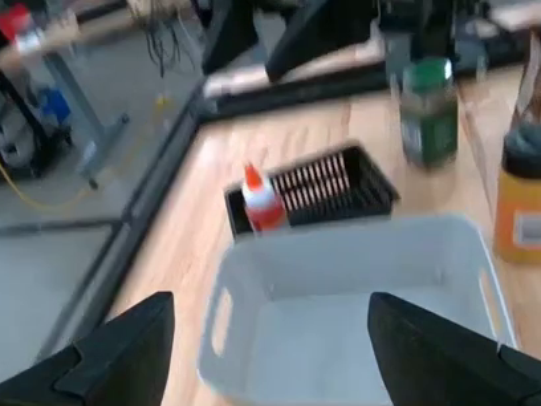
**Question:** Give the distance from the end effector fingertips to the orange cap.
A: 11 inches
B: 20 inches
C: 6 inches
**Answer:** A

